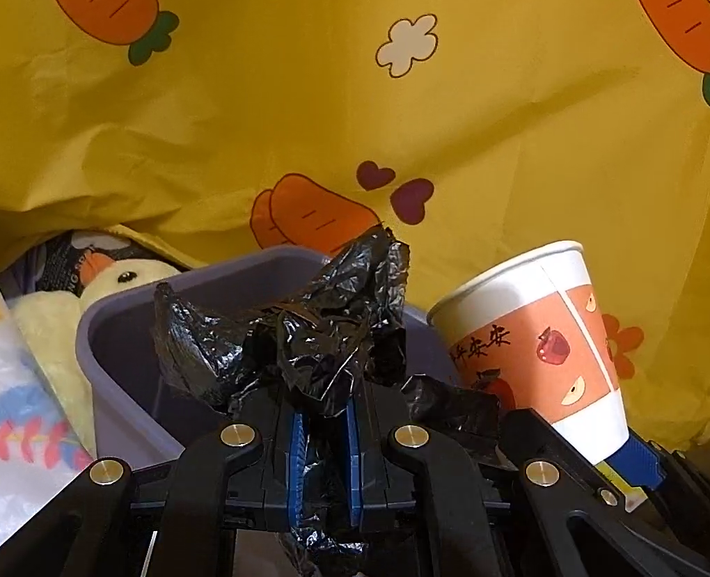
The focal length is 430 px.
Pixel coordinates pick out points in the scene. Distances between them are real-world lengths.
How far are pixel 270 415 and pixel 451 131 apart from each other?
32.9 cm

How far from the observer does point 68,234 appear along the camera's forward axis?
1.347 feet

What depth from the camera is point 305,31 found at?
375mm

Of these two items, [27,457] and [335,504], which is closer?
[335,504]

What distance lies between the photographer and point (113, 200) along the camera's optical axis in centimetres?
41.7

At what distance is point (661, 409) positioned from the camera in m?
0.339

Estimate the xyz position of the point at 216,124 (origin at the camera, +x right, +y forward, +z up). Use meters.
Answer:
(-0.158, 0.443, 0.187)

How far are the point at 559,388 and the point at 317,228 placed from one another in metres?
0.351

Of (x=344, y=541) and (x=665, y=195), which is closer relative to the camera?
(x=344, y=541)

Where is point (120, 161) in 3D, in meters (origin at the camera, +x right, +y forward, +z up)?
(-0.261, 0.406, 0.138)

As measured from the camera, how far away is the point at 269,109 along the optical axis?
41.8cm

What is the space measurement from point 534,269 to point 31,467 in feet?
0.812

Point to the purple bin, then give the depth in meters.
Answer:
(136, 358), 0.214 meters

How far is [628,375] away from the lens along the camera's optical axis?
1.191ft

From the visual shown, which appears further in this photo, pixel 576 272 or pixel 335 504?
pixel 576 272

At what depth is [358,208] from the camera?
1.397 feet

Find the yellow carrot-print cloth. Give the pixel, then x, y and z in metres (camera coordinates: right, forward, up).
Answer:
(330, 38), at (-0.021, 0.369, 0.247)

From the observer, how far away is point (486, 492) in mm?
74

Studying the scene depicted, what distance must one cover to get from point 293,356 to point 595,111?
348mm
